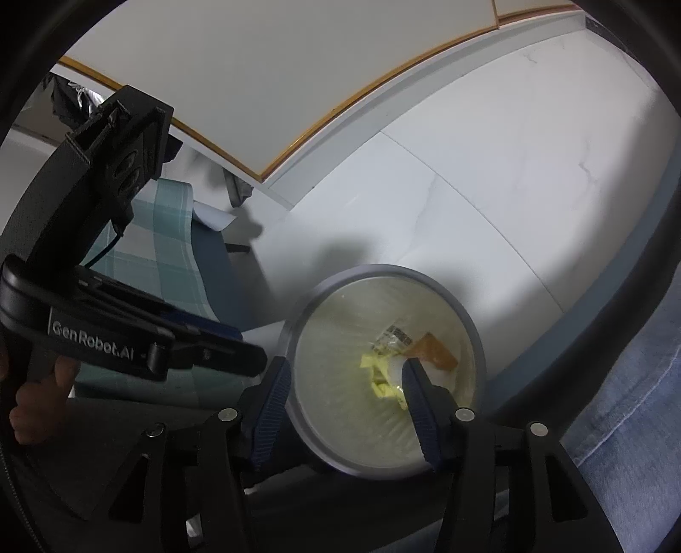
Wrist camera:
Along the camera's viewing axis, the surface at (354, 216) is 55 centimetres out.
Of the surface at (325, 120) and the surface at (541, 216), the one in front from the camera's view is the surface at (541, 216).
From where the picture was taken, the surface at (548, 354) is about 21 centimetres away.
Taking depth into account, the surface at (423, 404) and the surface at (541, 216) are 48 centimetres apart.
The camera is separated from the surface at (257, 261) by 66 centimetres.
